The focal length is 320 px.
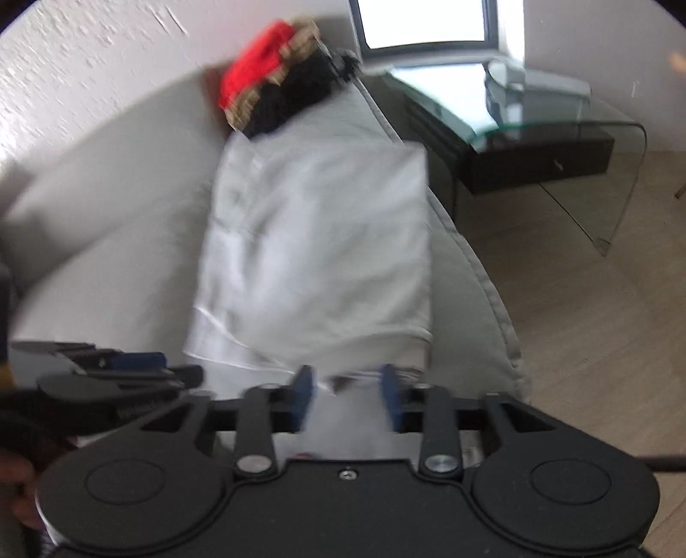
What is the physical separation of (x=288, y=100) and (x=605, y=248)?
35.28 inches

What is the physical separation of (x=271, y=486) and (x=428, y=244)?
0.23 m

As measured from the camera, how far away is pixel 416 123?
631 millimetres

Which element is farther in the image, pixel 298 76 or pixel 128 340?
pixel 298 76

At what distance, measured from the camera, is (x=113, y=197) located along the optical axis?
0.60 meters

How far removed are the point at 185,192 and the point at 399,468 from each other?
0.69m

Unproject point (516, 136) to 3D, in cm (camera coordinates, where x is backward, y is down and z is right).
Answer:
(-43.6, -27.5, 28.2)

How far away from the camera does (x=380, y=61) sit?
72.0 centimetres

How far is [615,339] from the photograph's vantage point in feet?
1.92

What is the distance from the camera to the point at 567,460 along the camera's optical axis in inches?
1.96

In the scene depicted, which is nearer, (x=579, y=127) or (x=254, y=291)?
(x=254, y=291)

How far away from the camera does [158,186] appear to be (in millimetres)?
610

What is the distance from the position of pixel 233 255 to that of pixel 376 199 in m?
0.15

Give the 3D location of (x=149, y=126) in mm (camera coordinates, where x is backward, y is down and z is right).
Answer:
(-543, -394, -454)

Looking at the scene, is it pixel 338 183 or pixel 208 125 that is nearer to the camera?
pixel 338 183

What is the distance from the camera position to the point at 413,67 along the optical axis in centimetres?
68.4

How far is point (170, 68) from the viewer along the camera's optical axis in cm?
54.2
